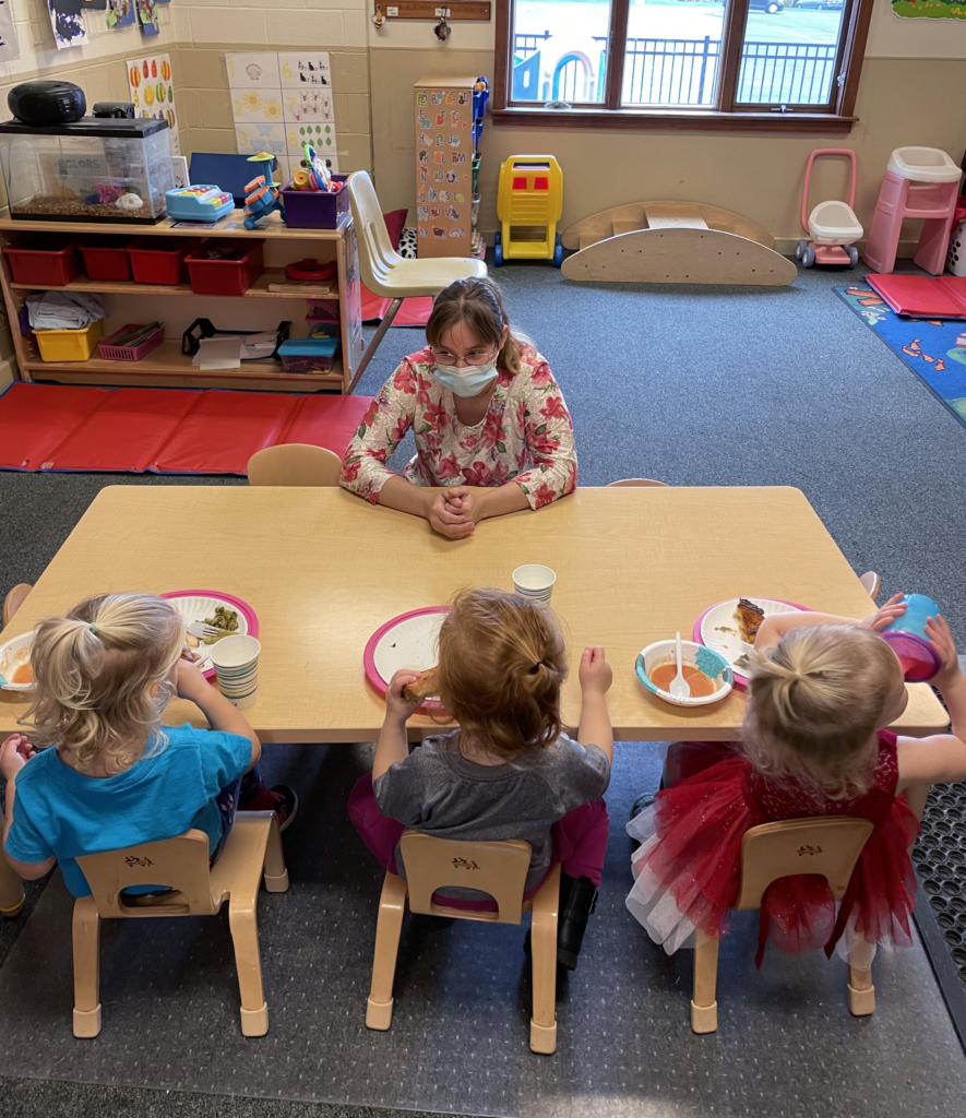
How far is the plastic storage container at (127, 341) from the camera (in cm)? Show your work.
Edge pixels: (97, 346), (164, 338)
Real size ≈ 28.4 cm
Size in the image = √((164 - 97)² + (346 - 338)²) = 67 px
Focal length ≈ 920 px
Distance from the camera = focal length · real size / size in the image = 920 · 28.4 / 67 = 390.0 cm
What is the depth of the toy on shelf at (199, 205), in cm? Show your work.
Edge pixels: (166, 203), (234, 203)
Real size ≈ 26.7 cm
Size in the image = 234 - 166 = 68 px
Distance from the camera = focal length · real size / size in the image = 920 · 26.7 / 68 = 361.2 cm
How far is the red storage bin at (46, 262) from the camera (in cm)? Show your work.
Edge pixels: (4, 257), (79, 257)
Real size ≈ 30.0 cm
Size in the image = 79 - 4 = 75 px
Distance from the camera = focal length · real size / size in the image = 920 · 30.0 / 75 = 368.0 cm
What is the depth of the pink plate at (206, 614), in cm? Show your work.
Edge pixels: (165, 593), (213, 680)
Real size ≈ 17.1 cm
Size in the image = √((213 - 165)² + (680 - 593)²) = 99 px
Distance from the camera = focal length · real size / size in the image = 920 · 17.1 / 99 = 158.9 cm
